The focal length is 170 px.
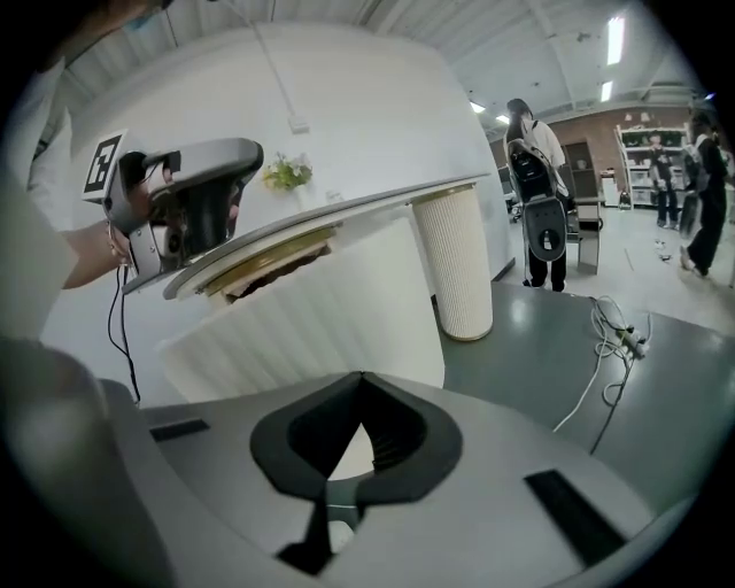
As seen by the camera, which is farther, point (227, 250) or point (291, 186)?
point (291, 186)

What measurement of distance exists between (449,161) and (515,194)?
306.5 cm

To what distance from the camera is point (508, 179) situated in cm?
262.0

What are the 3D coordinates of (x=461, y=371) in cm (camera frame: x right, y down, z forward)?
(42.7, 36.8, 66.5)

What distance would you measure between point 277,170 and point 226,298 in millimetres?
576

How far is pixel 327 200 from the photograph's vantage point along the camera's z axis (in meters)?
0.75

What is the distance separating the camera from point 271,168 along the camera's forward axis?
57.6cm

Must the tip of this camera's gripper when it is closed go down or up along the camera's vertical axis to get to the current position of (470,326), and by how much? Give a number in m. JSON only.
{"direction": "down", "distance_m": 0.137}

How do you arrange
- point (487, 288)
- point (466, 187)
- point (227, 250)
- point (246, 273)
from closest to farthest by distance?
point (227, 250)
point (246, 273)
point (466, 187)
point (487, 288)

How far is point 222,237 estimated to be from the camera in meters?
0.14

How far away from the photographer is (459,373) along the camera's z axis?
2.156ft

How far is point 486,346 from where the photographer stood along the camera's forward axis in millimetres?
719

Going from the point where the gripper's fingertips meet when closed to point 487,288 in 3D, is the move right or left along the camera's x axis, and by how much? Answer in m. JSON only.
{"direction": "right", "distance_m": 0.588}

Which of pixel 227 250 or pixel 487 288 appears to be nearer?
pixel 227 250

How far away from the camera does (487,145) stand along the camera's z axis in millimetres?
1346

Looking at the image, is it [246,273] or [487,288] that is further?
[487,288]

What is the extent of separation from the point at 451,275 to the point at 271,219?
2.852 feet

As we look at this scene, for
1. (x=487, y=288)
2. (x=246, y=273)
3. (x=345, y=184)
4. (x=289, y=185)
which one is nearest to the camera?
(x=246, y=273)

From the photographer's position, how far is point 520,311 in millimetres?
800

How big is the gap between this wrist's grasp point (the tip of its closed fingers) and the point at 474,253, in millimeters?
740

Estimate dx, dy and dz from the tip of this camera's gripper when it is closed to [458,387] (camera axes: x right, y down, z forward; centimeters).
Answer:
(39.3, 35.3, 49.5)

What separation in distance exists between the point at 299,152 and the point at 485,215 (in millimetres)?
1660

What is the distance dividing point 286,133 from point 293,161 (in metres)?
0.34

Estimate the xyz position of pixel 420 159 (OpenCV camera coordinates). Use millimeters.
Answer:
(398, -907, 1021)

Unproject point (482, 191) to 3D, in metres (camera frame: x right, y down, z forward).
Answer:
(1.152, -0.943, 1.362)

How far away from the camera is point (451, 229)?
619 mm

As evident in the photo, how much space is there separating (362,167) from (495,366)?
120.8 centimetres
